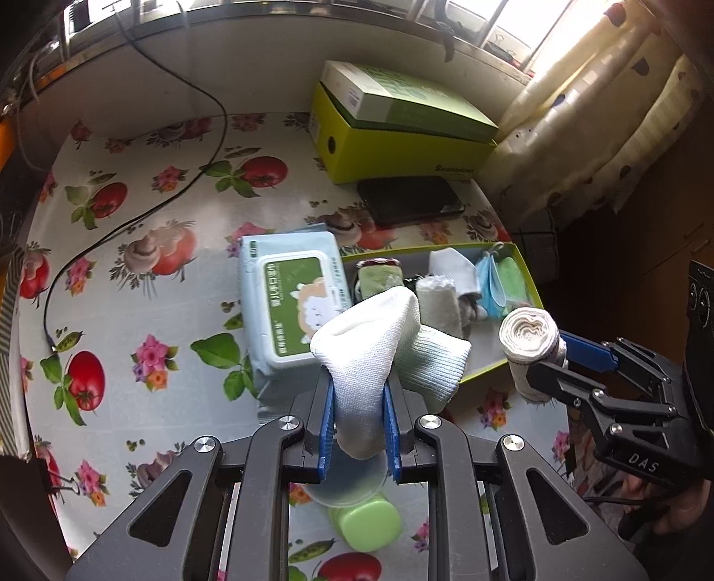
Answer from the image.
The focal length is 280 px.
the spot at (517, 107) z distance from camera: 14.0 inches
the spot at (197, 330) z distance from camera: 9.6 inches
the spot at (166, 362) z distance from camera: 8.7 inches
the spot at (354, 271) z distance from camera: 11.4 inches
the spot at (166, 114) z distance from camera: 11.6 inches
the spot at (268, 442) z distance from camera: 2.7 inches
camera range to the spot at (409, 323): 4.6 inches
